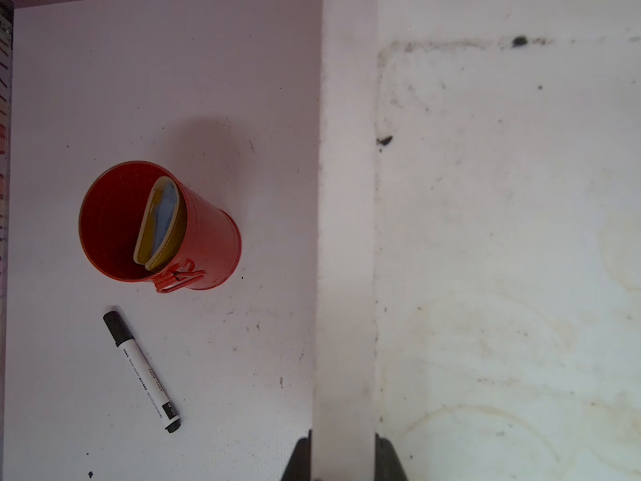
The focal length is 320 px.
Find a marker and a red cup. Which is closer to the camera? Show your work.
Marker: at (166, 411), depth ≈ 34.8 cm
Red cup: at (201, 266), depth ≈ 29.5 cm
Comparison: 29.5 < 34.8
Answer: red cup
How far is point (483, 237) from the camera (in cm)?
10.5
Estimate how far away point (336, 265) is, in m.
0.069
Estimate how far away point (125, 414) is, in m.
0.360
